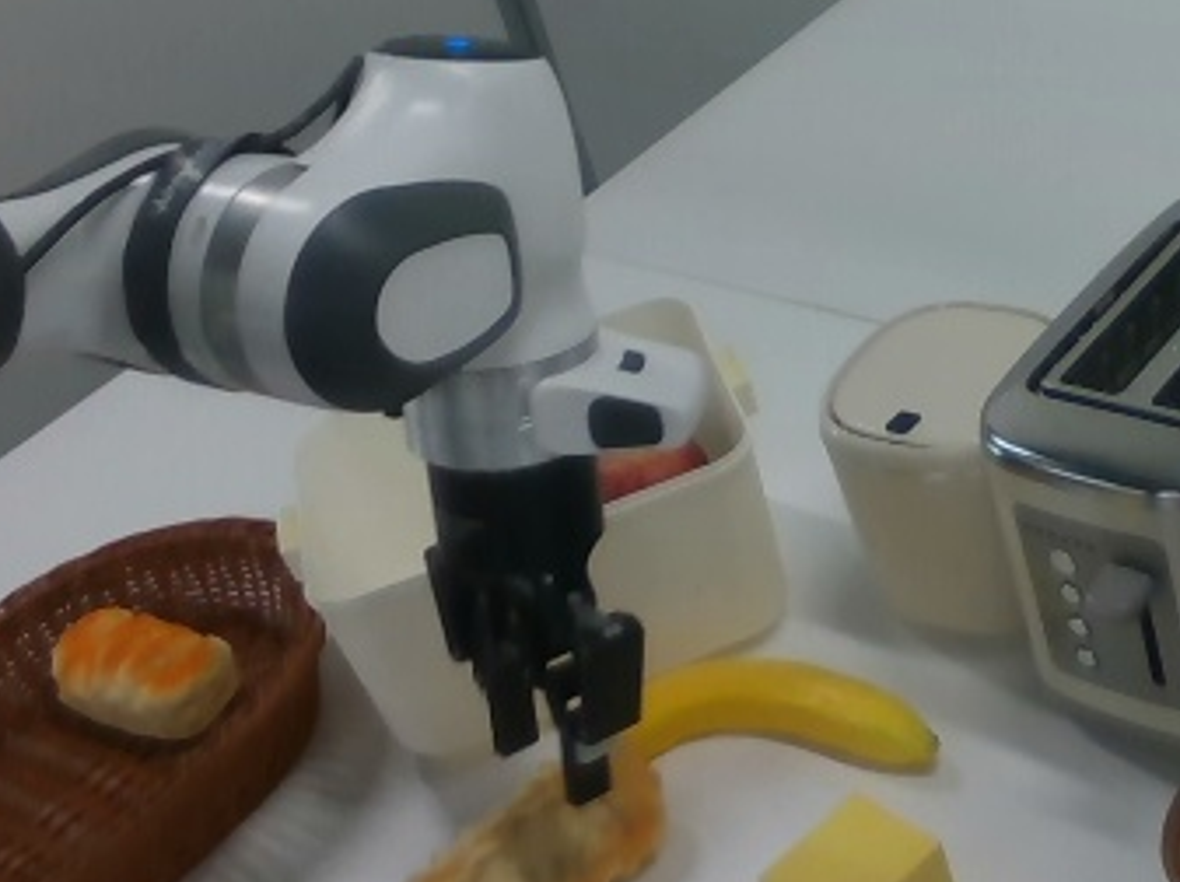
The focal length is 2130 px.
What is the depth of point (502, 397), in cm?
89.0
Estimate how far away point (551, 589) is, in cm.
93.6
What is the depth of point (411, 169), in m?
0.821
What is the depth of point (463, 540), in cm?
92.5
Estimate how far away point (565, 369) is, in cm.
90.2
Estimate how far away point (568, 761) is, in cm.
96.8
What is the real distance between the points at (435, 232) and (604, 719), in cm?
25.8
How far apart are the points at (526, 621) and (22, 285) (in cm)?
26.7
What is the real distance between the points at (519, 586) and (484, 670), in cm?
7.1
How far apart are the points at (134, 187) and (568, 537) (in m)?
0.236
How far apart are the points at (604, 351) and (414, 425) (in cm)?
8.6
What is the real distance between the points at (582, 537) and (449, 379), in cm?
10.1
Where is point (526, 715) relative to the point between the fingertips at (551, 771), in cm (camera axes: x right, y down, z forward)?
-1.5, -2.3, 1.7
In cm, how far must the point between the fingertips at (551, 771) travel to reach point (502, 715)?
3.6
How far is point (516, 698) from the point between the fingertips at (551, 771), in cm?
3.9
